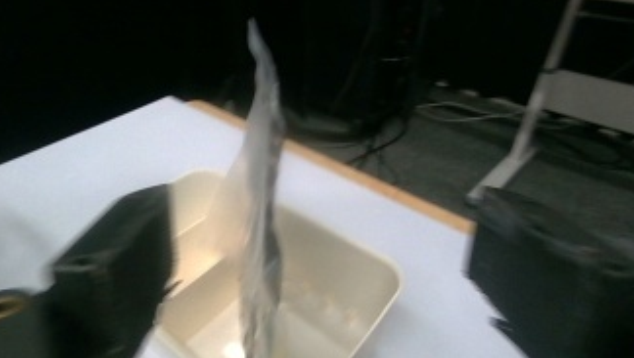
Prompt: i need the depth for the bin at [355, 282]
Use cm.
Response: Roughly 36.4 cm from the viewpoint.

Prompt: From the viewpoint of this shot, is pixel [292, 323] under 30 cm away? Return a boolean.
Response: False

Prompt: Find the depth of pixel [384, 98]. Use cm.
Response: Close to 187.6 cm.

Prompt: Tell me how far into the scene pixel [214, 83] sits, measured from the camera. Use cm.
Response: The depth is 169.1 cm.

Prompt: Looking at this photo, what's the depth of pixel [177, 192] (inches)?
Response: About 15.9 in.

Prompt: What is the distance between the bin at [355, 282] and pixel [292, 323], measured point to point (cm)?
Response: 7.3 cm or so.

